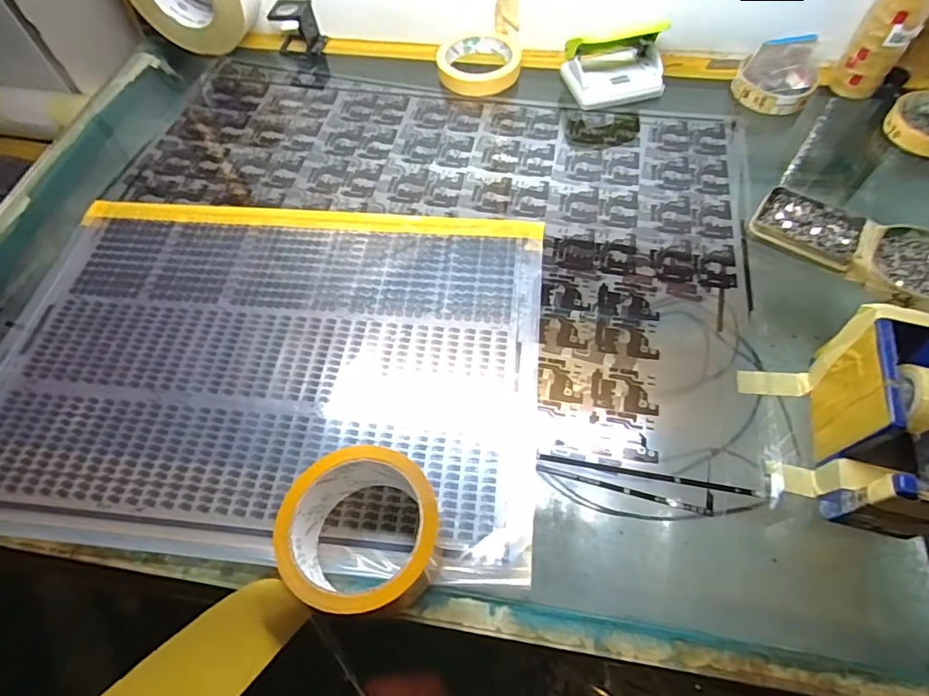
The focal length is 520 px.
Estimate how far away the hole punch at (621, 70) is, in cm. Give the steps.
Edges: (561, 77), (661, 58)
Physical span ≈ 11.3 cm
Span in the image = √((661 - 561)² + (77 - 58)²) = 102 px
Depth = focal length · physical span / span in the image = 520 · 11.3 / 102 = 57.6 cm
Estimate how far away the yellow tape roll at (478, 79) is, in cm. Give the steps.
Edges: (436, 65), (521, 65)
Physical span ≈ 10.0 cm
Span in the image = 521 - 436 = 85 px
Depth = focal length · physical span / span in the image = 520 · 10.0 / 85 = 61.2 cm
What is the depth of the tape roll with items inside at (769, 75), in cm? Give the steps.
Edges: (730, 82), (817, 82)
Physical span ≈ 9.3 cm
Span in the image = 817 - 730 = 87 px
Depth = focal length · physical span / span in the image = 520 · 9.3 / 87 = 55.6 cm
